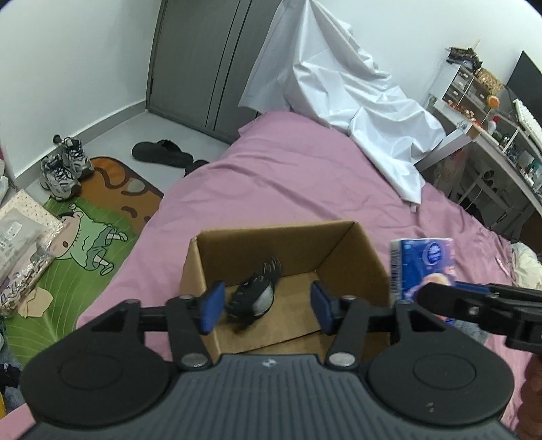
From the image, the width of the black soft toy is estimated at 3.3 cm.
The black soft toy is at a depth of 21.0 cm.
Of the two, the open cardboard box and the cartoon mat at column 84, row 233, the farther is the cartoon mat.
